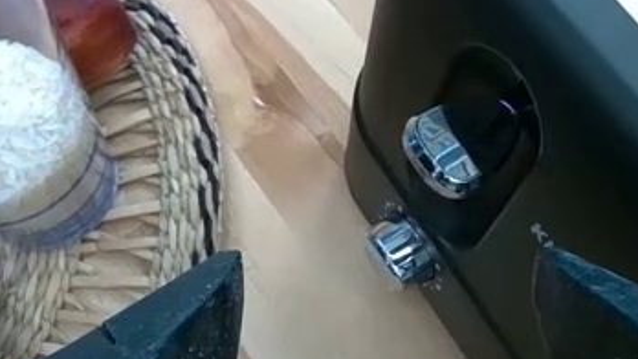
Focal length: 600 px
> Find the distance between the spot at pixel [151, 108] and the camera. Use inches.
11.3
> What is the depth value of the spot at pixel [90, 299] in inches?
10.0
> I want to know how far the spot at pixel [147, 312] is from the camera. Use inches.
3.1
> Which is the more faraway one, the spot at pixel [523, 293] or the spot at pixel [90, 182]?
spot at pixel [90, 182]
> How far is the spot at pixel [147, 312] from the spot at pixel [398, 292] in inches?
7.5
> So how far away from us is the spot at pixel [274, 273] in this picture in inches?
10.3
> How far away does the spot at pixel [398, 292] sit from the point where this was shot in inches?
10.2
